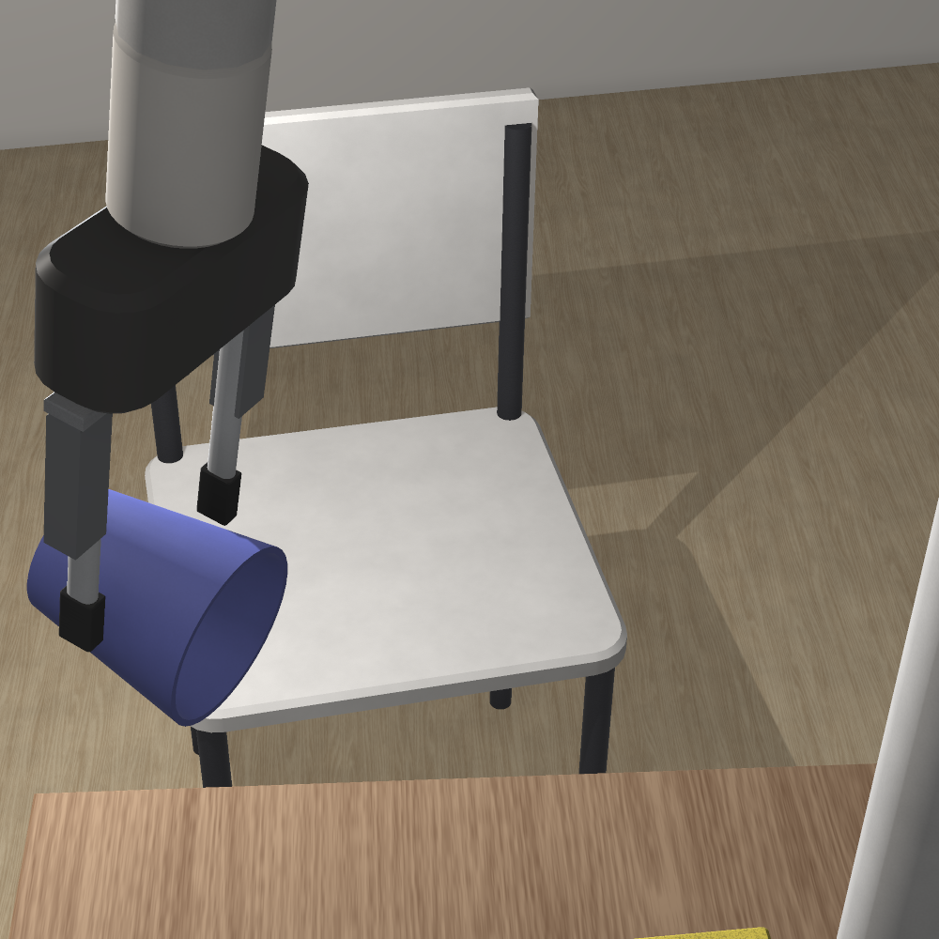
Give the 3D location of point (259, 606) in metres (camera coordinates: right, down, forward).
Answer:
(-0.090, 0.059, 0.770)

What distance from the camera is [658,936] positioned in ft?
3.024

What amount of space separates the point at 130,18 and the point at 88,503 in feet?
0.585

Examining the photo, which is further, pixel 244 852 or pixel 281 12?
pixel 281 12

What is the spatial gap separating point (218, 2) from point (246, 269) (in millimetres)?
114

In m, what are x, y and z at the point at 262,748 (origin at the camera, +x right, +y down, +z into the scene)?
(-0.258, 0.348, 2.230)

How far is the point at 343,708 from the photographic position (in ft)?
5.488

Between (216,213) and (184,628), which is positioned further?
(184,628)

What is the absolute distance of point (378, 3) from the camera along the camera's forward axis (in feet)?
11.291

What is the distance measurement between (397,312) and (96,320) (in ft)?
4.338

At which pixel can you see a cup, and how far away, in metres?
[171,601], 0.701 metres

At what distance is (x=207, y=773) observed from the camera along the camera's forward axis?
169.7 cm

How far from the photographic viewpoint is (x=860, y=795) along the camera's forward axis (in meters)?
1.031

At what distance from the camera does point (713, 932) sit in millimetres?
922

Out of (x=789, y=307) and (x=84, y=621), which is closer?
(x=84, y=621)

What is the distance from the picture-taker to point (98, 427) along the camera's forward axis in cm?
62.3

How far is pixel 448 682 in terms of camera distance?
168.4 centimetres

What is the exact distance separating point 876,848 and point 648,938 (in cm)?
34.1
